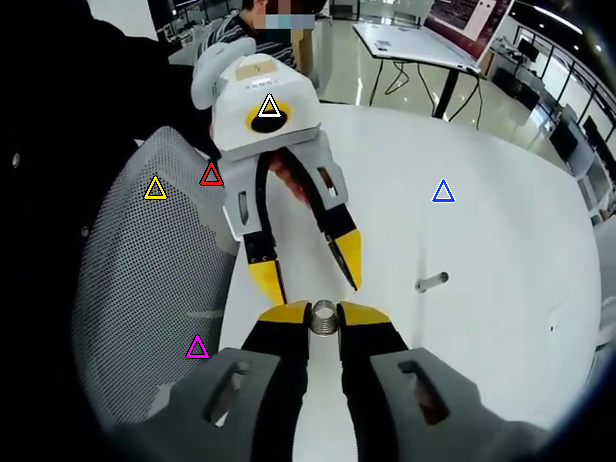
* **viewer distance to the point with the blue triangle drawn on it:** 29 cm
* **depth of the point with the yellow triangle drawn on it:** 17 cm
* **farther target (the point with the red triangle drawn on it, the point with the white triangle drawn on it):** The point with the red triangle drawn on it
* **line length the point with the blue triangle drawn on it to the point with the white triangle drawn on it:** 31 cm
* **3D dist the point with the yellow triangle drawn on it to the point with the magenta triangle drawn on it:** 21 cm
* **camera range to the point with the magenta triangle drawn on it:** 20 cm
